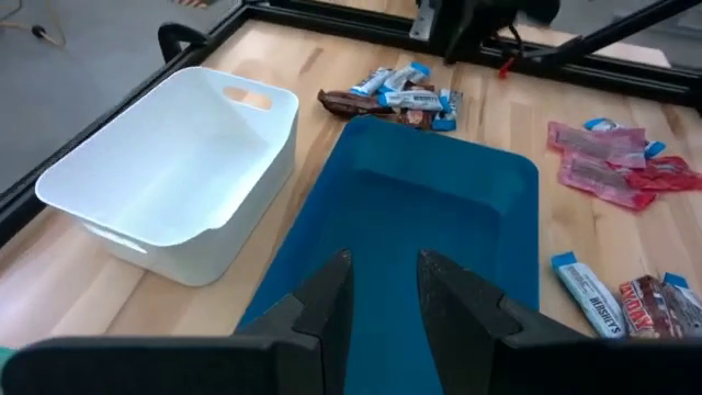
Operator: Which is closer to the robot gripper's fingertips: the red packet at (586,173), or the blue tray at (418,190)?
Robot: the blue tray
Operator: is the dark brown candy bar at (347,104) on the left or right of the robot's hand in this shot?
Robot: left
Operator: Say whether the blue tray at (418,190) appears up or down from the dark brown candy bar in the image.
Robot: down
